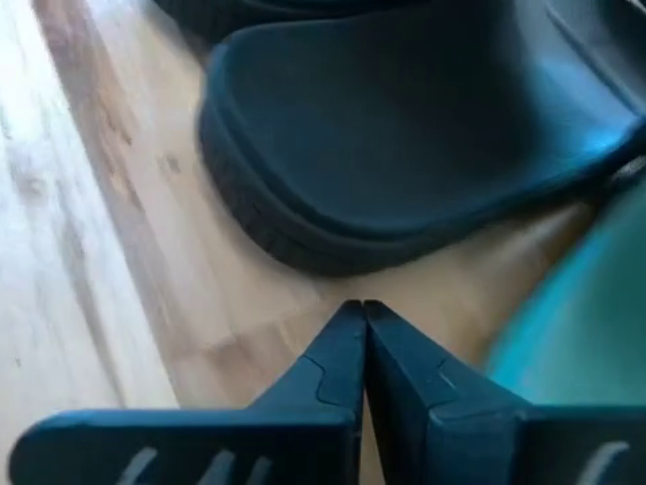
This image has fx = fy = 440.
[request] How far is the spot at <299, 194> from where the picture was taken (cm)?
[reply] roughly 11.1 cm
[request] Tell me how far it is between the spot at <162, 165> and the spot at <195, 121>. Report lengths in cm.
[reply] roughly 2.1 cm
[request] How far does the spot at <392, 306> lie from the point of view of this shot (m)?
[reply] roughly 0.131 m
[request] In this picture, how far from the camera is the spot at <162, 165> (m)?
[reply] roughly 0.130 m
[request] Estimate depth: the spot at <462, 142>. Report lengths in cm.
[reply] roughly 13.9 cm
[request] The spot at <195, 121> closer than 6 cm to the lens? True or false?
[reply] false
